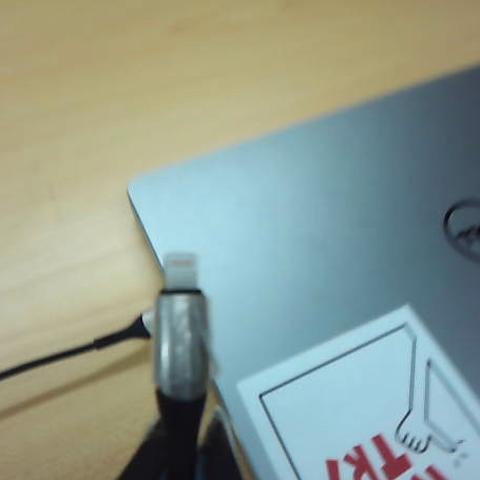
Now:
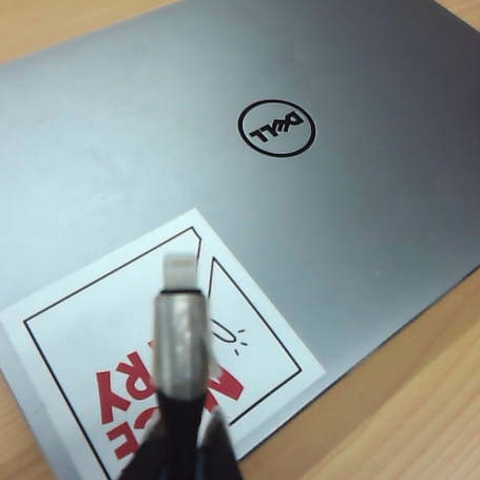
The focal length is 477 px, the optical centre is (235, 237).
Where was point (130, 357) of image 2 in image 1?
[355, 449]
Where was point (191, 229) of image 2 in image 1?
[406, 326]
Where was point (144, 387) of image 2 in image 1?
out of view
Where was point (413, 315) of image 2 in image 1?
out of view
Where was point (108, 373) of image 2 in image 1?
[336, 463]
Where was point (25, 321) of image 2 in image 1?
[261, 395]
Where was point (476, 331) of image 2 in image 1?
out of view
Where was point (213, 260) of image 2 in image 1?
[429, 362]
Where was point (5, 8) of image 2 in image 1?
[215, 88]
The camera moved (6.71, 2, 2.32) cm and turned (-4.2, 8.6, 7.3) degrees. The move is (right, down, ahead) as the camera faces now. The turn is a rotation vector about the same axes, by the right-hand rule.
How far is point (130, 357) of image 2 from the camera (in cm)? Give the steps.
Match in image 1: (355, 449)
Lens distortion: small
Corrected for the turn = (355, 449) rotated by (4.2, -8.6, -7.3) degrees = (301, 392)
Parallax in x = 301 − 130 = 171 px
Pixels from centre = 301 − 235 = 66 px
Depth = (focal length × move right − pixels from centre × move ahead) ÷ parallax = (477 × 6.71 − 66 × 2.32) ÷ 171 = (3200.67 − 153.12) ÷ 171 = 3047.55 ÷ 171 = 17.8 cm
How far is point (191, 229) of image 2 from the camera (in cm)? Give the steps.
Match in image 1: (406, 326)
Lens distortion: small
Corrected for the turn = (406, 326) rotated by (4.2, -8.6, -7.3) degrees = (335, 271)
Parallax in x = 335 − 191 = 144 px
Pixels from centre = 335 − 235 = 100 px
Depth = (focal length × move right − pixels from centre × move ahead) ÷ parallax = (477 × 6.71 − 100 × 2.32) ÷ 144 = (3200.67 − 232) ÷ 144 = 2968.67 ÷ 144 = 20.6 cm
